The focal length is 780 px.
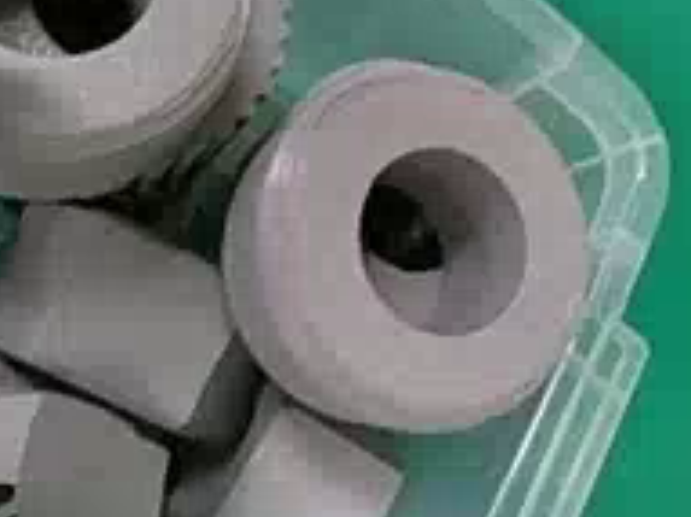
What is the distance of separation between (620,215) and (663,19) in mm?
266

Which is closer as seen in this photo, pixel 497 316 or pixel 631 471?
pixel 497 316

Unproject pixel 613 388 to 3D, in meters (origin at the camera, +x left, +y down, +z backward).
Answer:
(-0.084, 0.041, -0.242)

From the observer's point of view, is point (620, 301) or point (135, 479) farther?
point (620, 301)

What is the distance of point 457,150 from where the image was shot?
21.0 cm

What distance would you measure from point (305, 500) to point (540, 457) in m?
0.075

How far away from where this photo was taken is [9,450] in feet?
0.630

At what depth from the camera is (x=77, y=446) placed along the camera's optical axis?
206 mm

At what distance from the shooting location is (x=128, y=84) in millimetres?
185

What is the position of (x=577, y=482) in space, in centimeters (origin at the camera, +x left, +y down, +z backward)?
(-6.9, 6.7, -23.2)

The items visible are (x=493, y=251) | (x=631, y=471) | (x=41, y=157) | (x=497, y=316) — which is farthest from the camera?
(x=631, y=471)

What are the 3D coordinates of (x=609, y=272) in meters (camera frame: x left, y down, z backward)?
(-0.084, 0.004, -0.244)

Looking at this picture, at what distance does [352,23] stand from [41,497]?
0.185 meters

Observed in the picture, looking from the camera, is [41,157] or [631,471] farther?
[631,471]

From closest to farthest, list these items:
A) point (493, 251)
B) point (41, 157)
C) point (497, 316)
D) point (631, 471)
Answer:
point (41, 157), point (497, 316), point (493, 251), point (631, 471)

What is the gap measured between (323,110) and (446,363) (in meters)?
0.072

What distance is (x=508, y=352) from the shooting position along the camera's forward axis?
0.207 m

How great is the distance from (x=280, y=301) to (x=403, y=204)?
0.282ft

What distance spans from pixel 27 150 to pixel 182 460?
0.145m

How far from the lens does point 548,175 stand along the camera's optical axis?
220 mm

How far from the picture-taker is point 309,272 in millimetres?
191

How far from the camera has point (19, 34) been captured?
0.212 m

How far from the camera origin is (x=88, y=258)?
0.774ft
